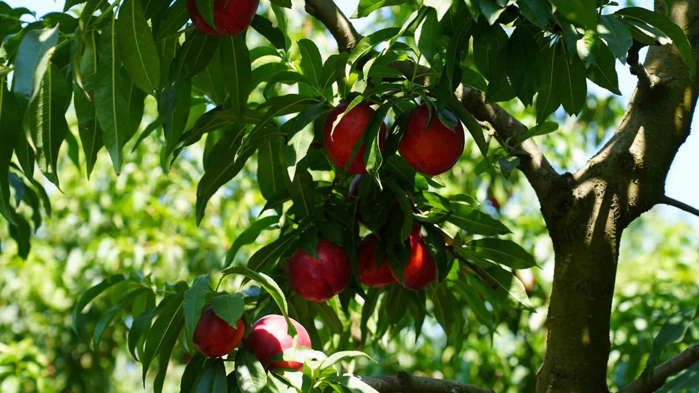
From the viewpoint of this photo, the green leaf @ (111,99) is 1033 mm away.
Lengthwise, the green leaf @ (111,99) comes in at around 136 mm.
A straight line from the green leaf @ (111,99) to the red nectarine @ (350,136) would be 250 mm long.
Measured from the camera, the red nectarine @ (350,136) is 1159 mm away.
